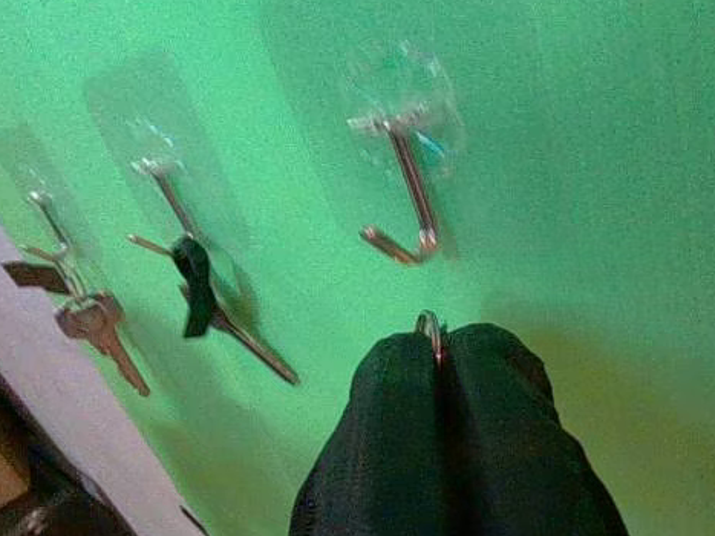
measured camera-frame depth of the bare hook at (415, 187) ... 110 millimeters.
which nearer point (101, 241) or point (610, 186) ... Point (610, 186).
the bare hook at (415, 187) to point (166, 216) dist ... 99 millimeters.
